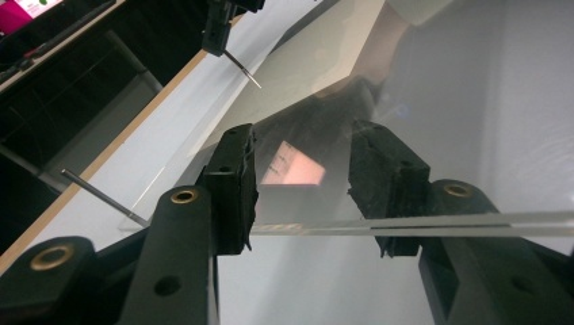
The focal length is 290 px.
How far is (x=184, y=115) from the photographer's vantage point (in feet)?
1.243

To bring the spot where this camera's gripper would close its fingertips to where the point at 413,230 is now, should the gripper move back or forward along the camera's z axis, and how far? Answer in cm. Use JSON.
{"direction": "back", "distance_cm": 3.6}

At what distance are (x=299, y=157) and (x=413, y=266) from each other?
0.376 ft

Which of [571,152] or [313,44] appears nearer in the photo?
[571,152]

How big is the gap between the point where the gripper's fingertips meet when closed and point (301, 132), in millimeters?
144

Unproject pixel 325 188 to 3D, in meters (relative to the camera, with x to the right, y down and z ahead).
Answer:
(0.026, 0.018, 0.198)

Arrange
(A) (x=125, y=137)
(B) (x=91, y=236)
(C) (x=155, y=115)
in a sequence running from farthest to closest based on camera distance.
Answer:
1. (A) (x=125, y=137)
2. (C) (x=155, y=115)
3. (B) (x=91, y=236)

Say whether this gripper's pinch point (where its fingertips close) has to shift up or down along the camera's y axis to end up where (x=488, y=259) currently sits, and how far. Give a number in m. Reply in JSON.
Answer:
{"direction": "down", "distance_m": 0.024}

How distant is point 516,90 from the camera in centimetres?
18.4

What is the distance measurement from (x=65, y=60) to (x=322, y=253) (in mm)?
1185

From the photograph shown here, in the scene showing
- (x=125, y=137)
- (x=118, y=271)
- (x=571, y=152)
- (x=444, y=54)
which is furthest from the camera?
(x=125, y=137)

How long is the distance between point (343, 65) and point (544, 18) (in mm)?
155

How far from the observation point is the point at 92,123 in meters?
1.550

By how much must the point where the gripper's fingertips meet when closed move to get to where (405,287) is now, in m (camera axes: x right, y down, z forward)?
(0.051, 0.063, 0.030)

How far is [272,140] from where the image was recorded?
0.260 metres

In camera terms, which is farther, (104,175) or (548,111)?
(104,175)

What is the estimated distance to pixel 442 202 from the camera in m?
0.072

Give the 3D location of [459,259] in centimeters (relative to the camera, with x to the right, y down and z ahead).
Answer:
(3.7, 2.1, 6.2)

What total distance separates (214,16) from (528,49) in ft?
0.965

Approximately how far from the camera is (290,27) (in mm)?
423

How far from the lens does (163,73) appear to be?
187.3cm

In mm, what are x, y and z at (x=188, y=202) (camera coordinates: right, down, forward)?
(-25, 10, 75)

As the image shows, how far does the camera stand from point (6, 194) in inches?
51.72

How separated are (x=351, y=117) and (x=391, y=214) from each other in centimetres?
16.3

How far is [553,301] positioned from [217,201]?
7.4 centimetres

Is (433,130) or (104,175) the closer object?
(433,130)

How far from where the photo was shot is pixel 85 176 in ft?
1.439
